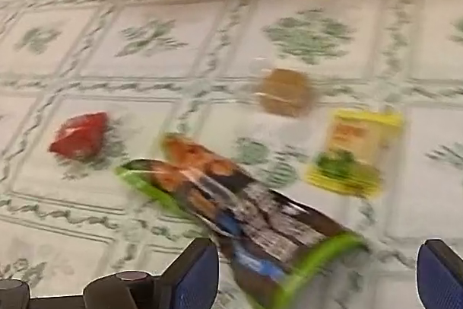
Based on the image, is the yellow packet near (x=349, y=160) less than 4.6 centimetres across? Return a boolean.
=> true
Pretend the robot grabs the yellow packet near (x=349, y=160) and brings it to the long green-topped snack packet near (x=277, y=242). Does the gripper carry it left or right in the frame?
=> left
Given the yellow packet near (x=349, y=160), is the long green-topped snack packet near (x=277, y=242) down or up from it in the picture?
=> down
